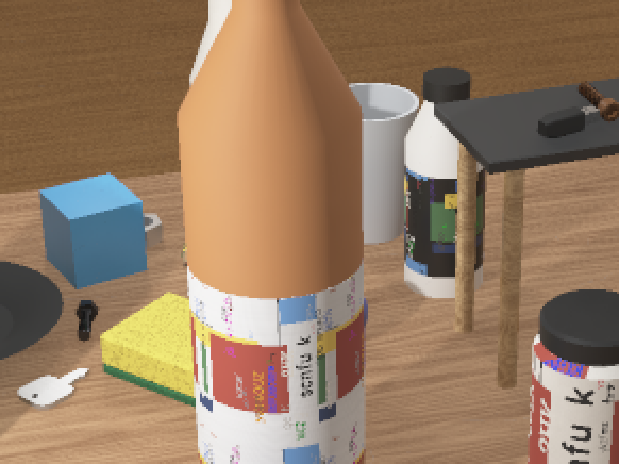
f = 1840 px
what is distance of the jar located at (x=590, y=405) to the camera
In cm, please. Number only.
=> 93.1
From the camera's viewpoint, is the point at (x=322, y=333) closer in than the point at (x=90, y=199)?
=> Yes.
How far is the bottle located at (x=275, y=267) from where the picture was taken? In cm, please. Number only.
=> 87.1
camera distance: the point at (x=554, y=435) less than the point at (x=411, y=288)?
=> Yes.
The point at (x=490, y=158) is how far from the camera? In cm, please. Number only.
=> 102.0
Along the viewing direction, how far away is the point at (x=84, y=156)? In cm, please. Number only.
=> 291.5
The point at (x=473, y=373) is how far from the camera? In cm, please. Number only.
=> 110.9
